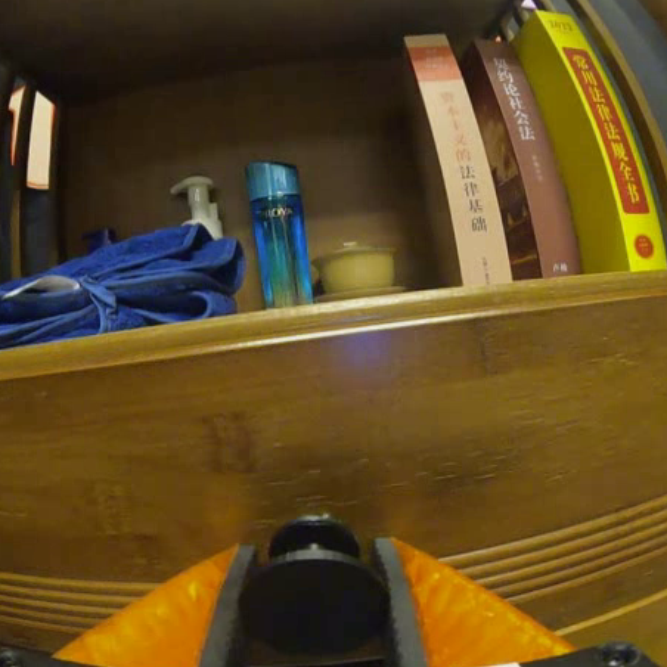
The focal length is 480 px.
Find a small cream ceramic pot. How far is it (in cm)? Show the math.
Pixel: (359, 266)
Edges: (318, 268), (393, 268)
Span in the image = 393 − 318 = 75 px
True span ≈ 7.4 cm
Depth = focal length × true span ÷ span in the image = 480 × 7.4 ÷ 75 = 47.4 cm
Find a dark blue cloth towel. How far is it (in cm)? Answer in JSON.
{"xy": [161, 278], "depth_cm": 29.3}
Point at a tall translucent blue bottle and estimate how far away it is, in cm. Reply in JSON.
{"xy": [273, 192], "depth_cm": 47.3}
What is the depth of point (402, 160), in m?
0.512
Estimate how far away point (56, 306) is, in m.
0.282
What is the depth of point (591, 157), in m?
0.304
